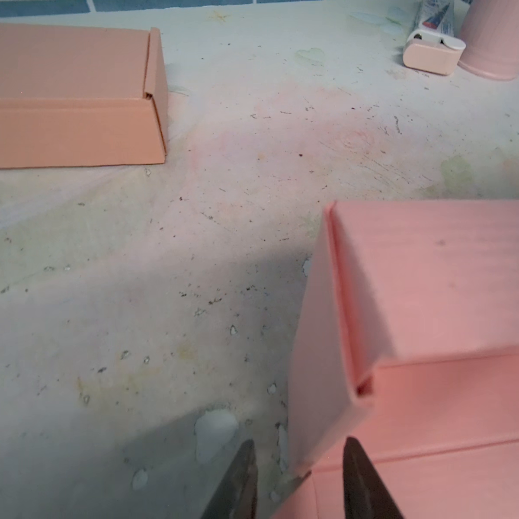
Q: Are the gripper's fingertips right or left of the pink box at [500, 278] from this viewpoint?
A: left
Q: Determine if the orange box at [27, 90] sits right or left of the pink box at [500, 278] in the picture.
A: left
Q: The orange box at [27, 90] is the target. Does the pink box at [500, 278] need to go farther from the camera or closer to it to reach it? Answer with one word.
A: farther
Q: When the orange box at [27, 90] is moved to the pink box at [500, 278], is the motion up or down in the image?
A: down
